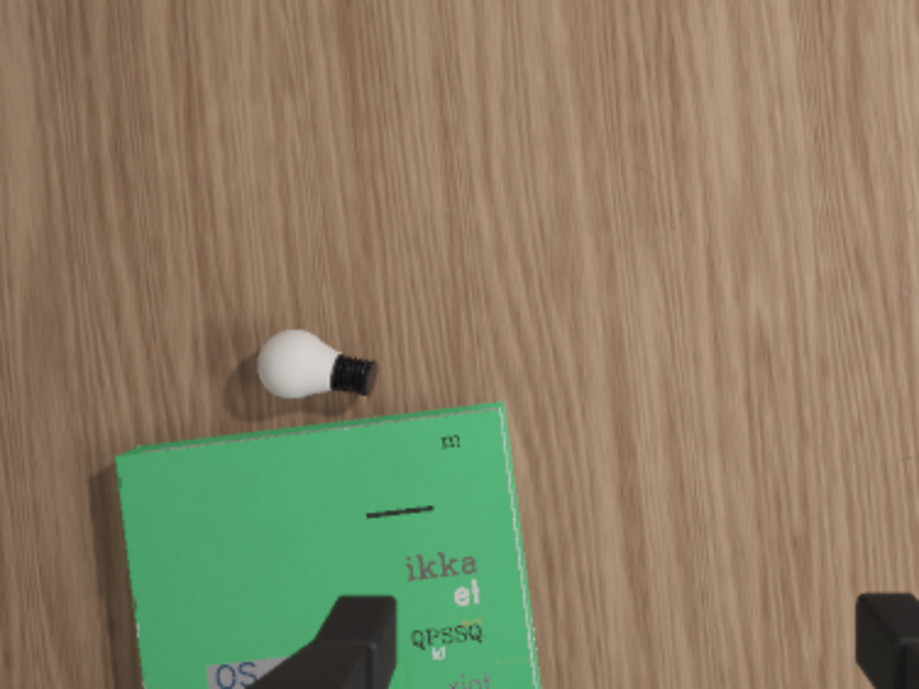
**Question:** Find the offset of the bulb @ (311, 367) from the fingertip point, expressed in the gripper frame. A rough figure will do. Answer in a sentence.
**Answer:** The hand-frame displacement from the fingertips to the bulb @ (311, 367) is 4 inches to the left, 0 inches up and 9 inches forward.

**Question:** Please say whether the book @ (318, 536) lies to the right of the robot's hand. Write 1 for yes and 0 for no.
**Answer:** 0

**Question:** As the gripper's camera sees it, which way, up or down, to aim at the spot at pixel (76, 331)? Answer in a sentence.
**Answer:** Per the wrist feed, pointing the jaws at the spot at pixel (76, 331) needs a move up.

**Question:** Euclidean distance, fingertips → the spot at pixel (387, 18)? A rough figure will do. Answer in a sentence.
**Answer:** From the fingertips, the distance to the spot at pixel (387, 18) comes to 11 inches.

